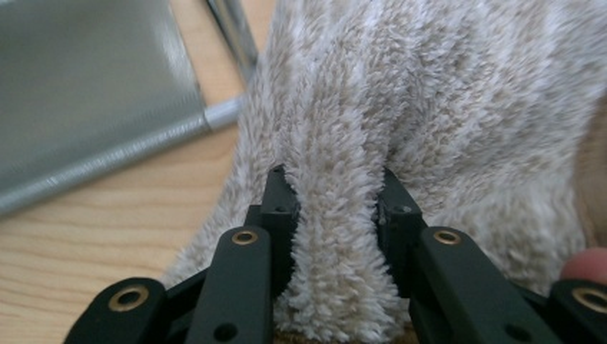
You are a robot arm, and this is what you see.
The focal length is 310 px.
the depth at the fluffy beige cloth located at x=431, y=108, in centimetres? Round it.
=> 10 cm.
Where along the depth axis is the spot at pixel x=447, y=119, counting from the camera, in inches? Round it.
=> 4 in.
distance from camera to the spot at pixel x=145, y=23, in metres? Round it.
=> 0.22 m.
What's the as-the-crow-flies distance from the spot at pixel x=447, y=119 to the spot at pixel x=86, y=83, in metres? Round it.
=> 0.21 m.
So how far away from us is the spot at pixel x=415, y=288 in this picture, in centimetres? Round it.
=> 7 cm.
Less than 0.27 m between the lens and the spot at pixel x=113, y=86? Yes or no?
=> Yes.
